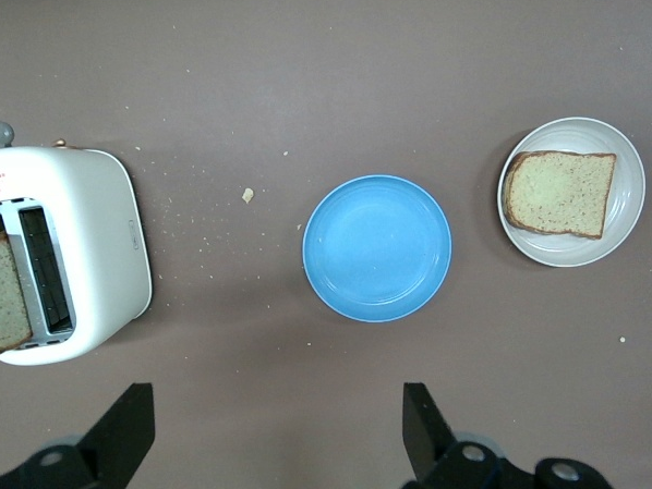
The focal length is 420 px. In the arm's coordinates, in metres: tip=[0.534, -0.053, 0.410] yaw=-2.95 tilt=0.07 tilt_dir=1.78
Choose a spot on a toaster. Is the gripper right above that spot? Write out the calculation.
Toaster: at (61, 200)
Spot straight below the gripper: (298, 229)
Gap right in the picture ≈ -0.228 m
Gap up in the picture ≈ 0.058 m
Picture right, in the arm's axes = (cos(yaw), sin(yaw)) = (cos(-2.95), sin(-2.95)) = (-0.982, -0.190)
Picture up, in the arm's axes = (-sin(yaw), cos(yaw)) = (0.190, -0.982)
Move = gap right * picture right + gap up * picture up = -0.228 * (-0.982, -0.190) + 0.058 * (0.190, -0.982) = (0.235, -0.014) m
New position = tip + move = (0.534, -0.053) + (0.235, -0.014) = (0.769, -0.067) m
Length of the move = sqrt(0.235^2 + (-0.014)^2) = 0.235 m
Lined up (within 0.02 m)? 0.235 >= 0.02, so no
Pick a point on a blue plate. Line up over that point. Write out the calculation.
Blue plate: at (376, 239)
Spot straight below the gripper: (298, 229)
Gap right in the picture ≈ 0.106 m
Gap up in the picture ≈ -0.014 m
Picture right, in the arm's axes = (cos(yaw), sin(yaw)) = (cos(-2.95), sin(-2.95)) = (-0.982, -0.190)
Picture up, in the arm's axes = (-sin(yaw), cos(yaw)) = (0.190, -0.982)
Move = gap right * picture right + gap up * picture up = 0.106 * (-0.982, -0.190) + (-0.014) * (0.190, -0.982) = (-0.107, -0.006) m
New position = tip + move = (0.534, -0.053) + (-0.107, -0.006) = (0.427, -0.059) m
Length of the move = sqrt((-0.107)^2 + (-0.006)^2) = 0.107 m
Lined up to begin with (within 0.02 m)? 0.107 >= 0.02, so no
